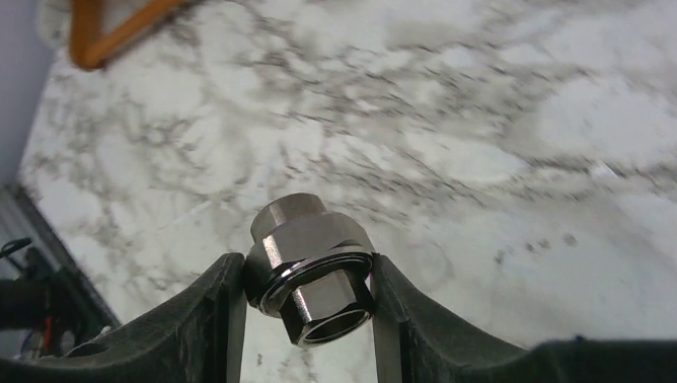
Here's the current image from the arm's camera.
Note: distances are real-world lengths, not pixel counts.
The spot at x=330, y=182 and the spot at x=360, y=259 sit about 7.5 in from each other.
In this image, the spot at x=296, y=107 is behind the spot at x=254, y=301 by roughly 8.5 in.
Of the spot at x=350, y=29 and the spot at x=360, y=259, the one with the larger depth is the spot at x=350, y=29.
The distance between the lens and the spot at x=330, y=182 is 12.4 in.
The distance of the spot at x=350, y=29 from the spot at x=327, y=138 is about 3.2 in.
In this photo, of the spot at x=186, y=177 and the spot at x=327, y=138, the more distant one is the spot at x=186, y=177.
